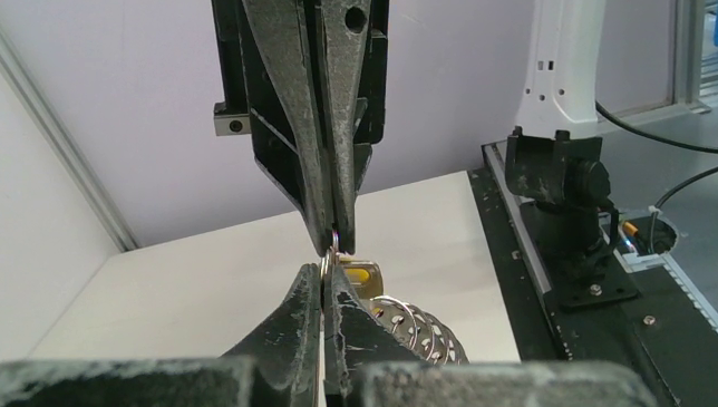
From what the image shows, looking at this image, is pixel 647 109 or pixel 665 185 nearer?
pixel 665 185

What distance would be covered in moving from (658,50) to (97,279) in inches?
39.67

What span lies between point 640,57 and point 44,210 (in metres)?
0.997

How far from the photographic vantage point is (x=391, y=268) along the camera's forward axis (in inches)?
24.69

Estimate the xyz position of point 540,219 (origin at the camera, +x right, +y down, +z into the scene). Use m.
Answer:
(0.194, 0.017, 0.530)

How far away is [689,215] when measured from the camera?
54.8cm

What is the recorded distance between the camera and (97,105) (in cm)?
82.5

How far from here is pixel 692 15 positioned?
2.329 ft

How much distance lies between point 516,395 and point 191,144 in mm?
889

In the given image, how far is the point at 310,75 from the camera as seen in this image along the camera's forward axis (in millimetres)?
166

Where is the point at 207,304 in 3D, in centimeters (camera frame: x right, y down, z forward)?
(-21.8, 14.6, 67.5)

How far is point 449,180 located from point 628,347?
1.315 ft

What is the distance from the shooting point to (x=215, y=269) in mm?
757

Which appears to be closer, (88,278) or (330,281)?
(330,281)

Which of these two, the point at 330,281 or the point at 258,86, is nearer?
the point at 330,281

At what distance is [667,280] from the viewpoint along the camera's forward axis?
0.471 metres

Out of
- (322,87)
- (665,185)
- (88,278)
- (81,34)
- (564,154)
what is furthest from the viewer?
(88,278)

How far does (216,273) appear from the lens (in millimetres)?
746

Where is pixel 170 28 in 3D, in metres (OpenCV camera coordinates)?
(-0.303, -0.280, 0.759)

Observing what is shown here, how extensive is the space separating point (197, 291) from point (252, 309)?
0.423ft

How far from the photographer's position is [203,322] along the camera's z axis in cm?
64.3

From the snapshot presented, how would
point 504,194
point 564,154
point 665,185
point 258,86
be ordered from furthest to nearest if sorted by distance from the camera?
point 504,194
point 665,185
point 564,154
point 258,86

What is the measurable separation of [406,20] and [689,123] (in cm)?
43.1
